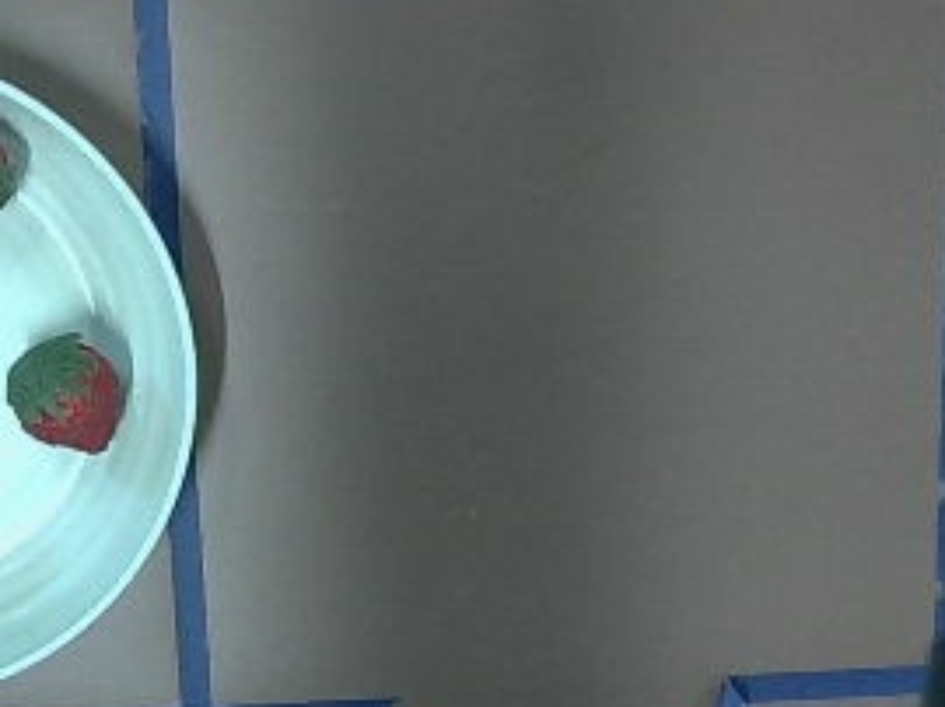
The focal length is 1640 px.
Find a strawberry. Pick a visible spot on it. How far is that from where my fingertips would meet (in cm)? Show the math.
Where the fingertips would meet: pixel (425, 691), depth ≈ 15.9 cm
Strawberry: pixel (64, 390), depth ≈ 46.2 cm
Ahead = object depth - fingertip depth = 46.2 - 15.9 = 30.3 cm
Right of the fingertips ≈ -8.0 cm
Down from the fingertips ≈ -1.2 cm
Total distance = sqrt(ahead^2 + right^2 + down^2) = sqrt(30.3^2 + (-8.0)^2 + (-1.2)^2) = 31.4 cm
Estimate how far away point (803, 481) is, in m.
0.503
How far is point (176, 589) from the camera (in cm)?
50.9
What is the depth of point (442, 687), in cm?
51.6
